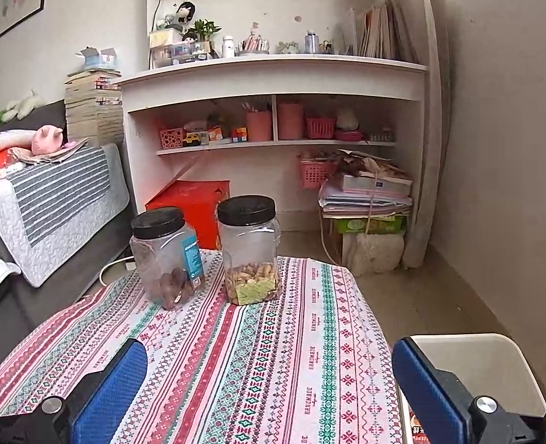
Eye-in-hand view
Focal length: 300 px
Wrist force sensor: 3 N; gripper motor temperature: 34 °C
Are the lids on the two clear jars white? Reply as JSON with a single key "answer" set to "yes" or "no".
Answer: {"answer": "no"}
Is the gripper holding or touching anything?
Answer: No, the gripper's jaws are open and it isn't holding anything.
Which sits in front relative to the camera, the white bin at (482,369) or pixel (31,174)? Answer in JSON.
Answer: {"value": "white bin at (482,369)"}
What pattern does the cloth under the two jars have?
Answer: The cloth has colourful stripes filled with small decorative motifs.
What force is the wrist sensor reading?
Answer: The wrist force sensor reads 3 N.
